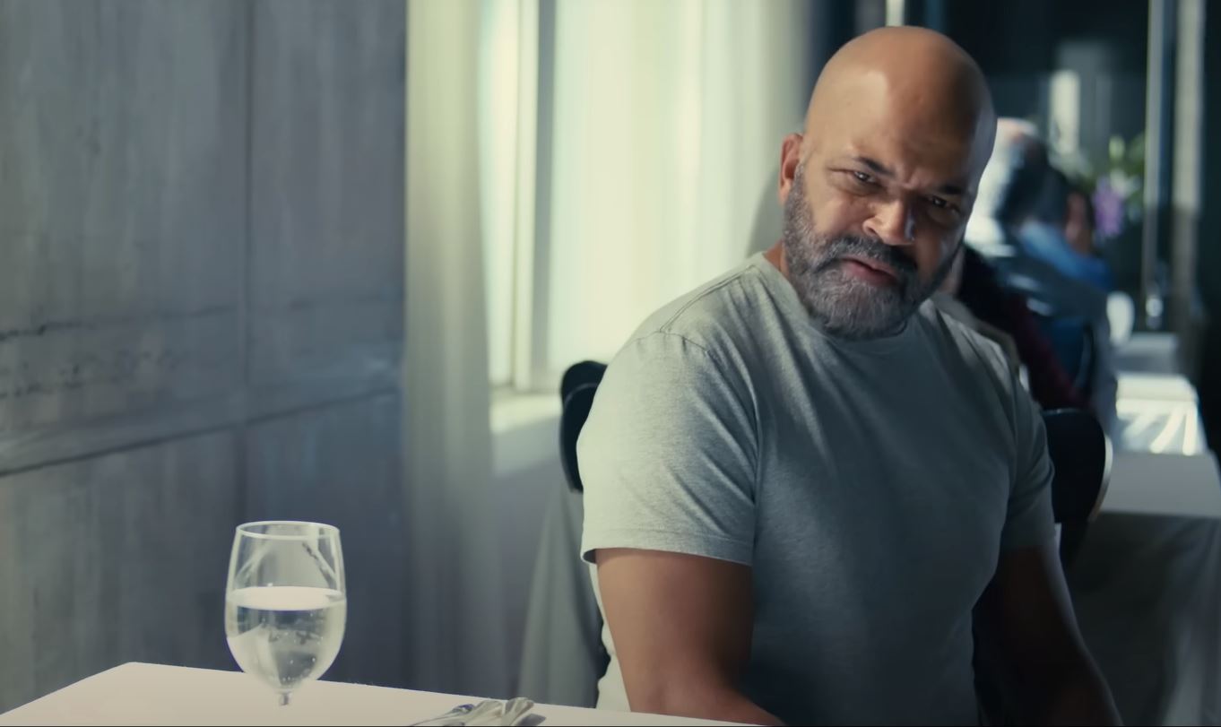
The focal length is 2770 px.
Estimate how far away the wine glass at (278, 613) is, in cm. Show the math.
Edge pixels: (285, 520), (285, 705)
Real size ≈ 12.2 cm
Size in the image = 705 - 520 = 185 px
Depth = focal length × real size / size in the image = 2770 × 12.2 / 185 = 182.7 cm
